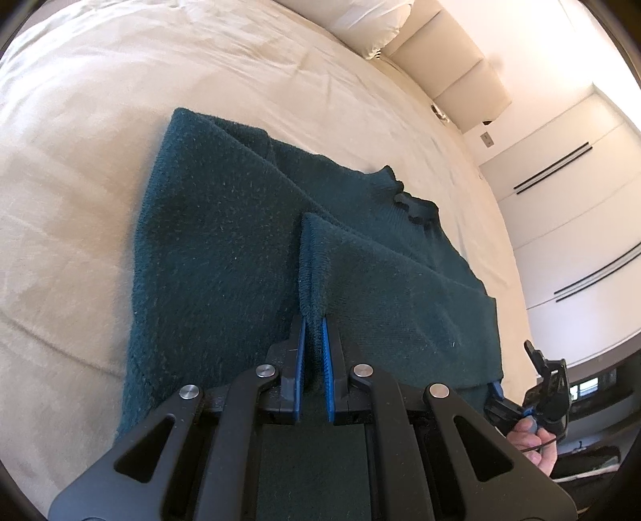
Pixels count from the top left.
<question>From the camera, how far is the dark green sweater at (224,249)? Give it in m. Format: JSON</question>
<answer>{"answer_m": 0.132}</answer>
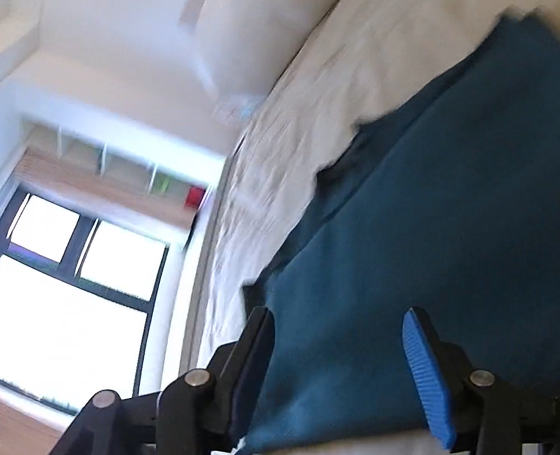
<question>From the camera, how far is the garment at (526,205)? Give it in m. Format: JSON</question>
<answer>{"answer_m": 0.131}</answer>
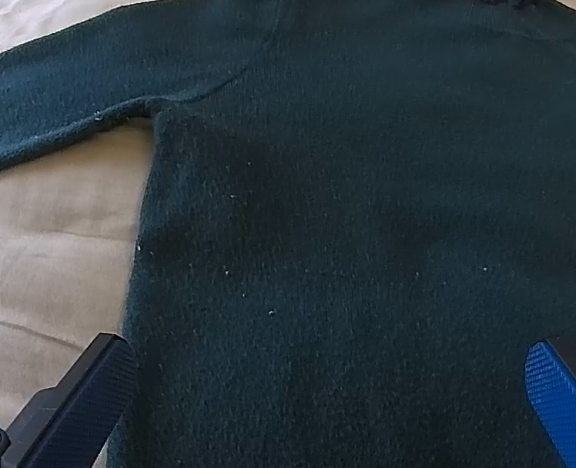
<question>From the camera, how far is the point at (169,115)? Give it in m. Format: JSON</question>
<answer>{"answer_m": 0.327}</answer>
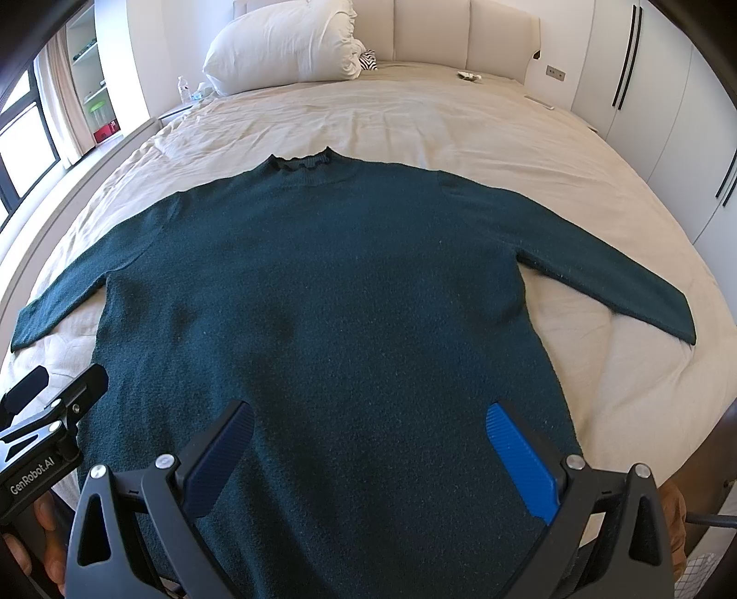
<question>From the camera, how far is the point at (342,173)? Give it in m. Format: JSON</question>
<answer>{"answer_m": 0.338}</answer>
